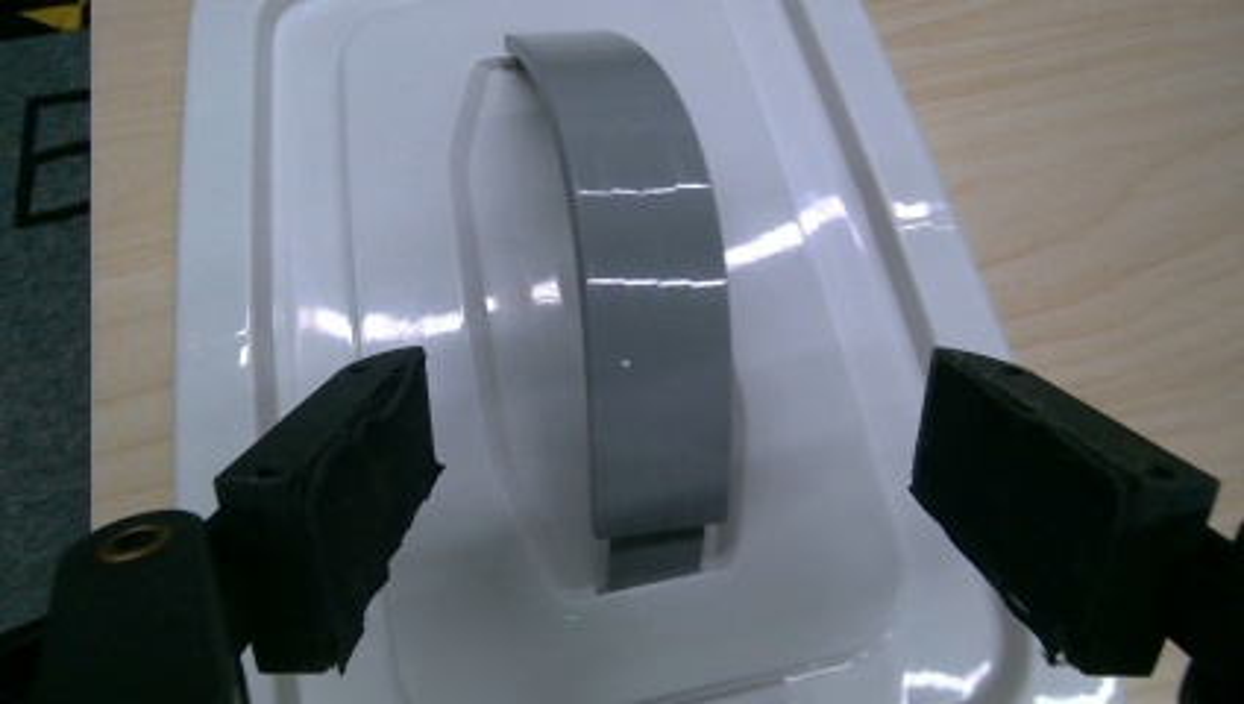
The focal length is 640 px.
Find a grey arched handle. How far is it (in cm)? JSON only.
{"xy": [649, 256], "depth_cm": 10.0}
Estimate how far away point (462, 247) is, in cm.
14.9
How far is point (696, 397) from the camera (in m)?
0.102
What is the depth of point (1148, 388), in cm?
14.5
